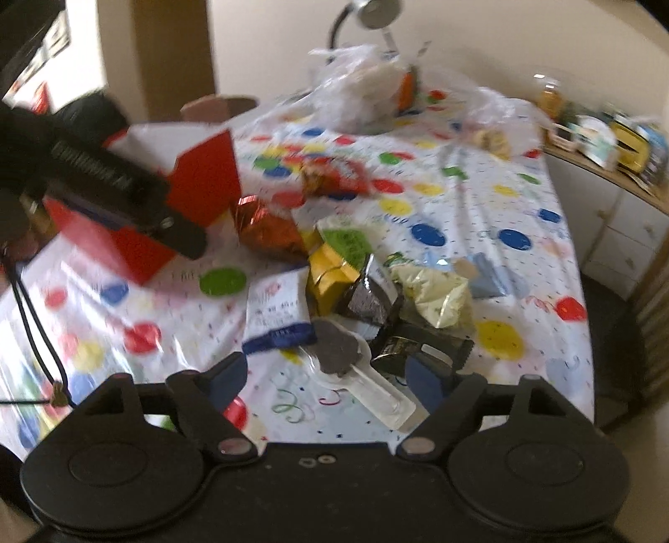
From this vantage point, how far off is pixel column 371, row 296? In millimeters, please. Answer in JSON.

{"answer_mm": 249}

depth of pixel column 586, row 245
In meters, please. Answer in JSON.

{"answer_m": 0.684}

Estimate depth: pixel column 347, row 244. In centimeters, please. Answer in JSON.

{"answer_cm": 31.8}

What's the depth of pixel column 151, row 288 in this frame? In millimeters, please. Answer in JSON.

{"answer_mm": 303}

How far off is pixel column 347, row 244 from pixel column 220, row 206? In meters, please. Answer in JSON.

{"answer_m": 0.188}

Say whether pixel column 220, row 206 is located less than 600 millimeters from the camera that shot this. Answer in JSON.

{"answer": true}

